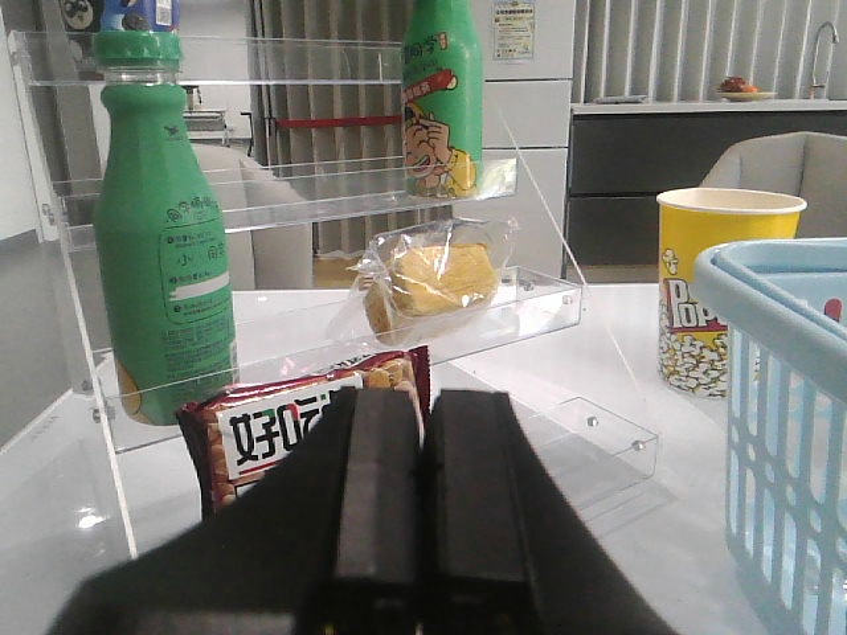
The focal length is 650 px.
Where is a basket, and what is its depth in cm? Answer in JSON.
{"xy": [777, 291], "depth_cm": 28.7}
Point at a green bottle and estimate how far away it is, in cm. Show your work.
Position in the image: (442, 52)
Edges: (402, 98), (481, 98)
Size in the image = 481 − 402 = 79 px
True size ≈ 6.1 cm
Distance from the camera = focal length × true size ÷ size in the image = 650 × 6.1 ÷ 79 = 50.2 cm
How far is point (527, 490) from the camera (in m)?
0.09
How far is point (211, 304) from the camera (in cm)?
35.7
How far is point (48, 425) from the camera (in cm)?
57.6
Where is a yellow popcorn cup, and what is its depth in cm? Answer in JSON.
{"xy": [698, 217], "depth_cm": 55.3}
